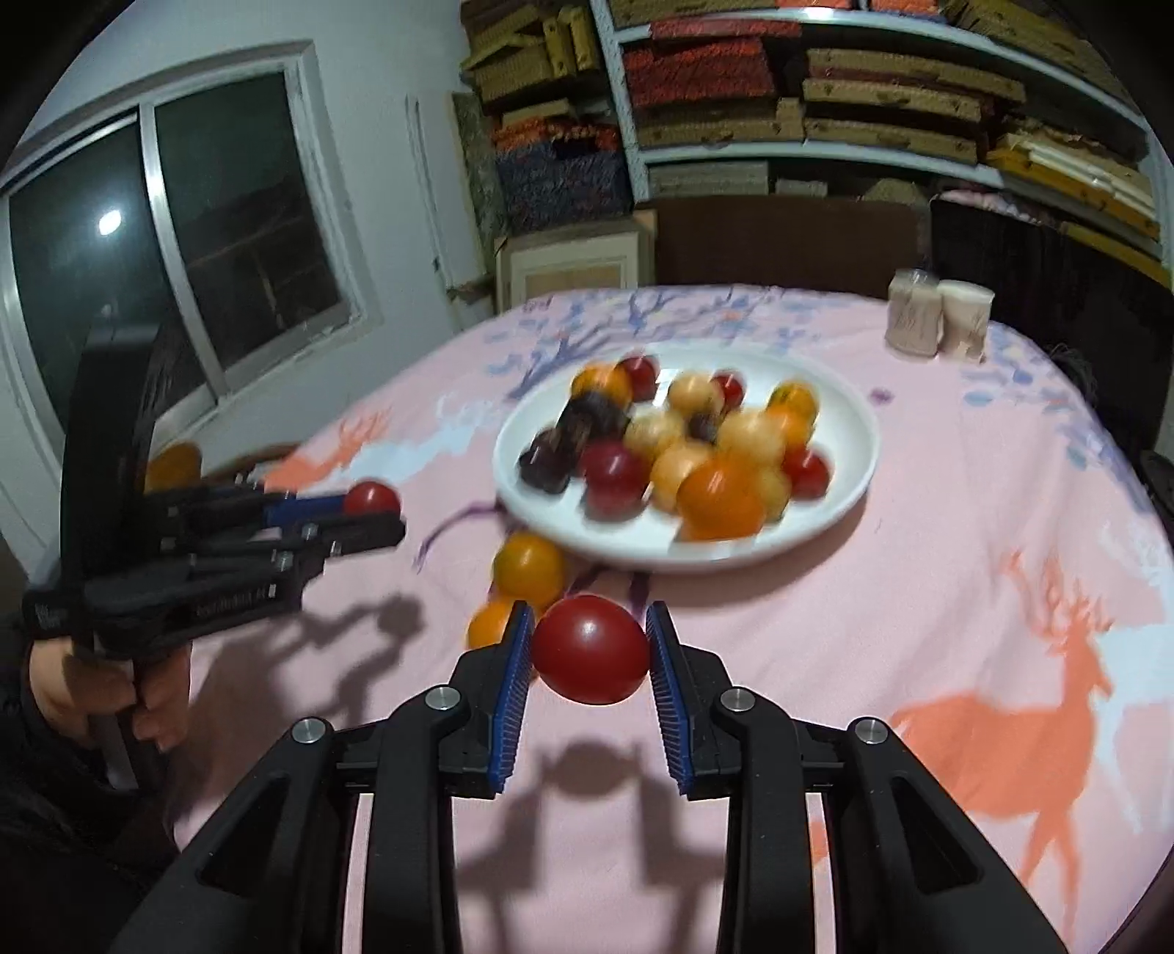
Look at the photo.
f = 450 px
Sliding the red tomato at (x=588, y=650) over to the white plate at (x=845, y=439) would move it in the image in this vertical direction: up.
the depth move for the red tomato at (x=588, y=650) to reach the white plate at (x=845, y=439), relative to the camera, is farther
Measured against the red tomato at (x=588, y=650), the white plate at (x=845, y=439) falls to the right in the image.
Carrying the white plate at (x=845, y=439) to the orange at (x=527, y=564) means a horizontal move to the left in the frame.
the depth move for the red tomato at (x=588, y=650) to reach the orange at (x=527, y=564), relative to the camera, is farther
